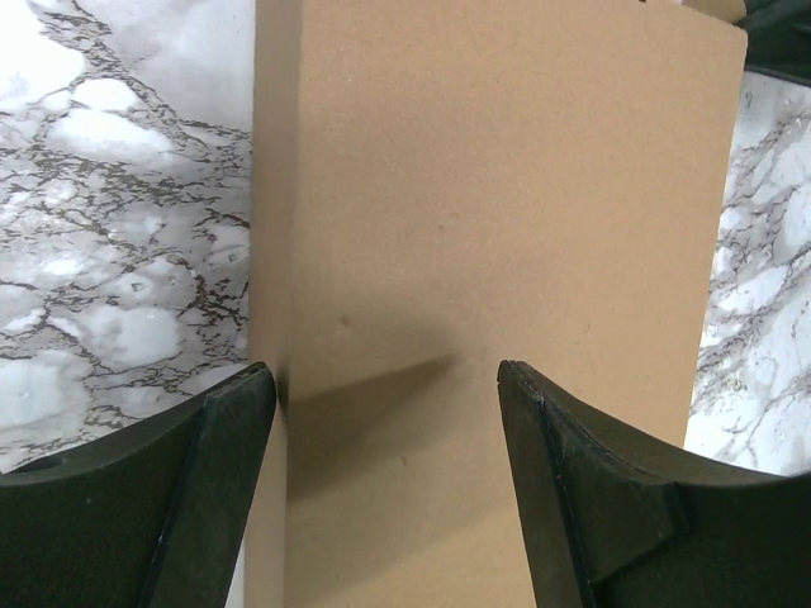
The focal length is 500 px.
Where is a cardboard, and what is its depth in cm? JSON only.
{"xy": [499, 174], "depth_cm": 15.8}
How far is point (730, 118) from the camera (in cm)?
19.4
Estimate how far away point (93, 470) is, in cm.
6.9
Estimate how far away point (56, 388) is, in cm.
16.8
